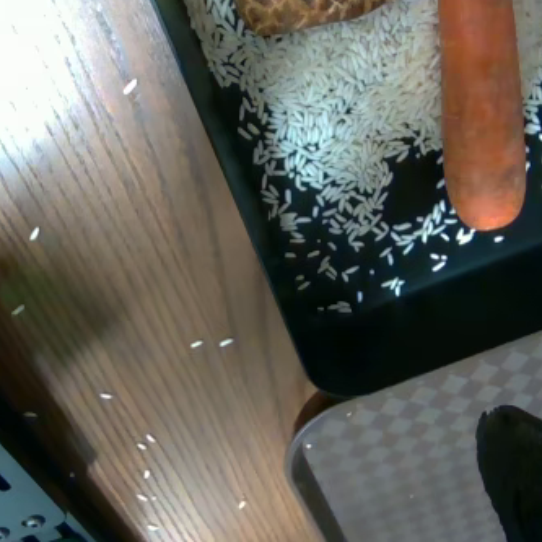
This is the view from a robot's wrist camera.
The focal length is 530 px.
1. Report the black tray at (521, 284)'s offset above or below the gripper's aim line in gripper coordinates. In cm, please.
Down: 5 cm.
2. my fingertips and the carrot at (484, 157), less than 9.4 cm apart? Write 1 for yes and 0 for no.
0
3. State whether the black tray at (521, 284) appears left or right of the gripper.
Right.
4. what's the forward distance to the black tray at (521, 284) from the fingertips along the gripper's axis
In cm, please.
14 cm.
